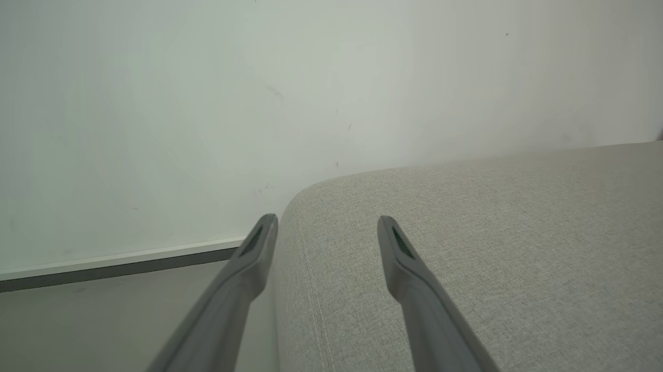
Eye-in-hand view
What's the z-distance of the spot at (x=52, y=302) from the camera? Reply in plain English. Looking through the camera, the spot at (x=52, y=302) is about 55.7 centimeters away.
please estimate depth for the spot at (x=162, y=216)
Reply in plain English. The spot at (x=162, y=216) sits 60.3 centimeters from the camera.
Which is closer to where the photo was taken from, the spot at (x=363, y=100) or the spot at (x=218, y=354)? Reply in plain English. Of the spot at (x=363, y=100) and the spot at (x=218, y=354), the camera is closer to the spot at (x=218, y=354).
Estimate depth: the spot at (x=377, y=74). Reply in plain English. The spot at (x=377, y=74) has a depth from the camera of 56.9 centimeters.
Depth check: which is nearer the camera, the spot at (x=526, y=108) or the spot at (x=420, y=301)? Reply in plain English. Depth-wise, of the spot at (x=526, y=108) and the spot at (x=420, y=301), the nearer is the spot at (x=420, y=301).
